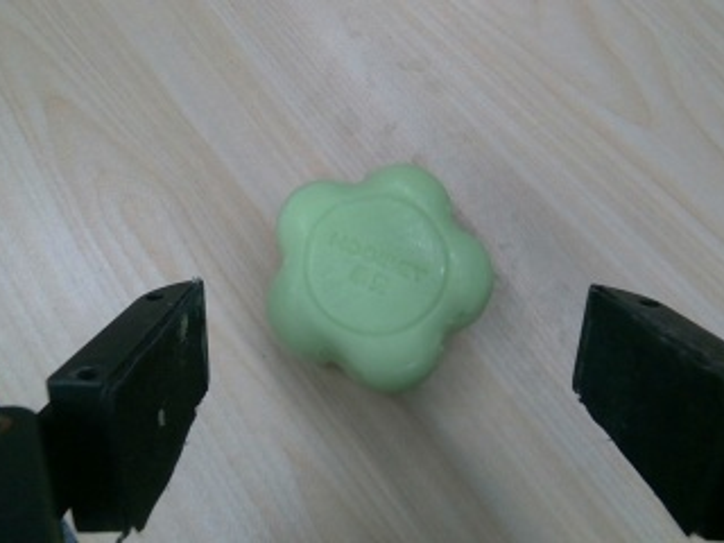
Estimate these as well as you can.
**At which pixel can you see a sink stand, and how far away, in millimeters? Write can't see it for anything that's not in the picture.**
can't see it

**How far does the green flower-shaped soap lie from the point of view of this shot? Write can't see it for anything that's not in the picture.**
Around 131 millimetres.

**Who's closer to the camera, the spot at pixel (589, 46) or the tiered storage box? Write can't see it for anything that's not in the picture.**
can't see it

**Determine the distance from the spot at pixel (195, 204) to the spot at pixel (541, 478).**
Around 145 millimetres.

